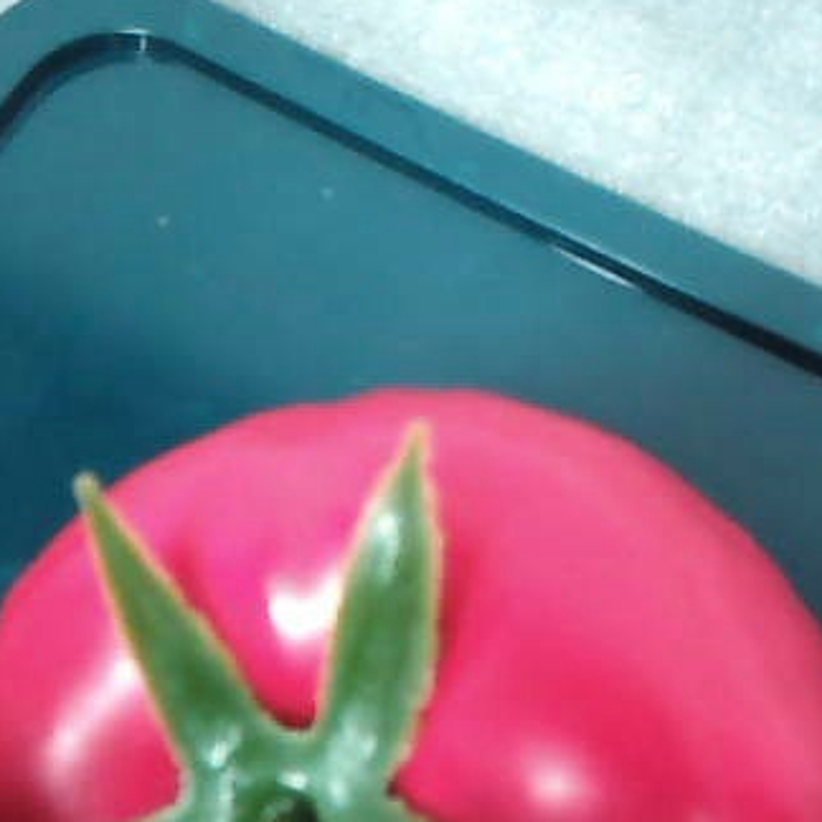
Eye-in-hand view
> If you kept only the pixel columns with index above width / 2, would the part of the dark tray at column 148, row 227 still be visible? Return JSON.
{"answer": "no"}
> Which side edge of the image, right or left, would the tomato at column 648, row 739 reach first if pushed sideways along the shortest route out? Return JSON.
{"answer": "right"}
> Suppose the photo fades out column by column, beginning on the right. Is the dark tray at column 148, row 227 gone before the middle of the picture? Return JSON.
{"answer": "no"}
